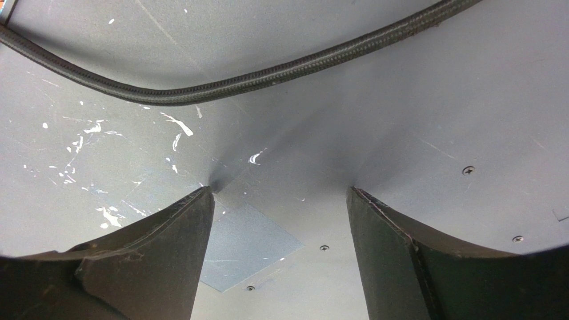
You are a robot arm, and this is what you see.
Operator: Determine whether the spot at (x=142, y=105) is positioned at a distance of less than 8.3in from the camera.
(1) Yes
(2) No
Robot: 1
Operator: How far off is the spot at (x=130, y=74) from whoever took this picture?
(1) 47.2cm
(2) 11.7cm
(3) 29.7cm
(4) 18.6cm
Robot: 2
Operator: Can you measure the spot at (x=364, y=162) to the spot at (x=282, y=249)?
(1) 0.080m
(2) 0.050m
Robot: 1
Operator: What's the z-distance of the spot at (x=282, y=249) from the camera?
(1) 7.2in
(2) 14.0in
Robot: 1
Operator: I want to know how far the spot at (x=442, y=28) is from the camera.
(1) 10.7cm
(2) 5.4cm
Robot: 1
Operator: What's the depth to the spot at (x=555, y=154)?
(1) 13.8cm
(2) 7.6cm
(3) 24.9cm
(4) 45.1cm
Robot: 1
